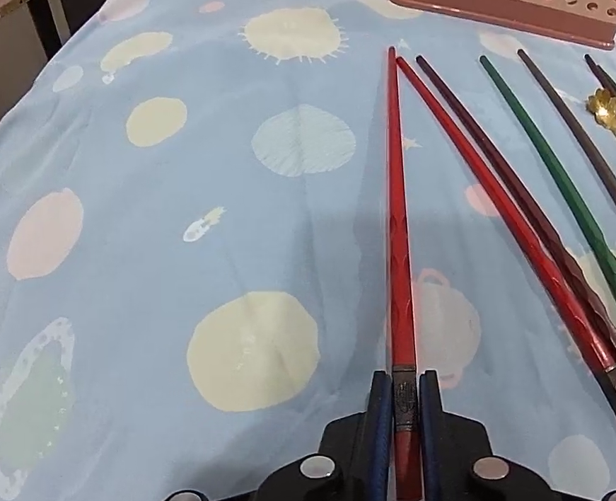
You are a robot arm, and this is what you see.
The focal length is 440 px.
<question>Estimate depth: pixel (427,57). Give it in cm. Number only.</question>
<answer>23.9</answer>
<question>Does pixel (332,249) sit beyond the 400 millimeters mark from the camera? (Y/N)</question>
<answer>N.</answer>
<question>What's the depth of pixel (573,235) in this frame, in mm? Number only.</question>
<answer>165</answer>
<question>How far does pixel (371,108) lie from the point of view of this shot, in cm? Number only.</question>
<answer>21.2</answer>
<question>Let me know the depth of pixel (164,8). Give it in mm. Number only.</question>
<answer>293</answer>
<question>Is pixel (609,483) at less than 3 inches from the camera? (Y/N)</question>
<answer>N.</answer>
